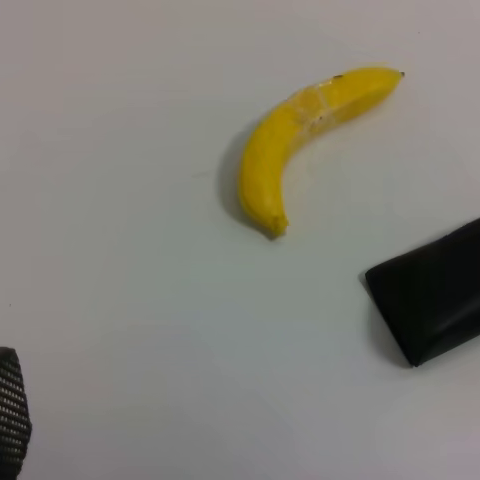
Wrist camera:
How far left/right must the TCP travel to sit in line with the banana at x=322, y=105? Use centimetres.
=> 4.9 centimetres right or so.
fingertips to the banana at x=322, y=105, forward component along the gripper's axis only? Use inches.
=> Something like 14.0 inches.
